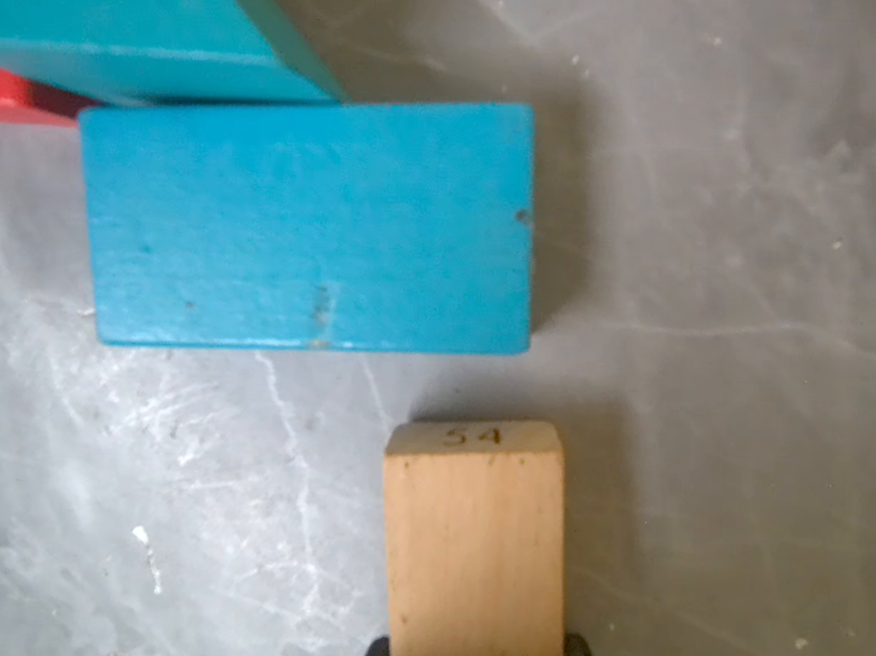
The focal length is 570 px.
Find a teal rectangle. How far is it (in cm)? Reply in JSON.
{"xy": [314, 227], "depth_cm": 7.4}
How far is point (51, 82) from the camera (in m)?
0.07
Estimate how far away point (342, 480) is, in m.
0.10
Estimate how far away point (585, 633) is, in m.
0.10
